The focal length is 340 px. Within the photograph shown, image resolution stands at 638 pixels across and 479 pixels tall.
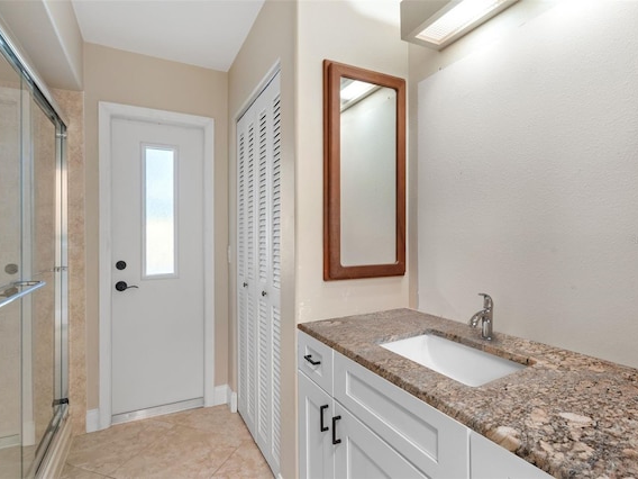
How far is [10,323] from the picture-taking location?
140 cm

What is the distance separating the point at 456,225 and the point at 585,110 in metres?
0.58

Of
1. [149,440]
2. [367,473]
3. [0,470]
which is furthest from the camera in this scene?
[149,440]

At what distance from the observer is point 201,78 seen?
8.39 ft

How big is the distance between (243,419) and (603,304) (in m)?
2.20

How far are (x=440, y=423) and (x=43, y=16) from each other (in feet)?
6.69

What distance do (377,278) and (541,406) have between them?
916 mm

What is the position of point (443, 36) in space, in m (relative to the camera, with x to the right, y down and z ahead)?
(0.52, -0.86, 1.47)

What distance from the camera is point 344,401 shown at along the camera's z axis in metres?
1.15

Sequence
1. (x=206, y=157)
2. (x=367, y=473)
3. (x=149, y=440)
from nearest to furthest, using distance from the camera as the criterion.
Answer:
(x=367, y=473), (x=149, y=440), (x=206, y=157)

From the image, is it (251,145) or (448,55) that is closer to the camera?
(448,55)

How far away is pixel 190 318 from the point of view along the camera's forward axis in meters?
2.56

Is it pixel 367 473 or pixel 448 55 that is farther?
pixel 448 55

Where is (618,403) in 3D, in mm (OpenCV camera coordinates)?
(664, 363, 777)

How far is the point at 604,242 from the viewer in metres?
1.04

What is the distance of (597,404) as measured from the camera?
768 mm

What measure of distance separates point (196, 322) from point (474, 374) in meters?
2.03

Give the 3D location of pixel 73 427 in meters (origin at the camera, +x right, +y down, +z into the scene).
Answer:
(-1.58, 1.21, 2.17)

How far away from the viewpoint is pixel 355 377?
1.09 meters

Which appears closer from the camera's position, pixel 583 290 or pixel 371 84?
pixel 583 290

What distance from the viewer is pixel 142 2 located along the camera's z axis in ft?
6.07

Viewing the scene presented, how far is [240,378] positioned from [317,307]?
126 cm

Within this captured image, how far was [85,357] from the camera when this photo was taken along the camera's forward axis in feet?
7.30
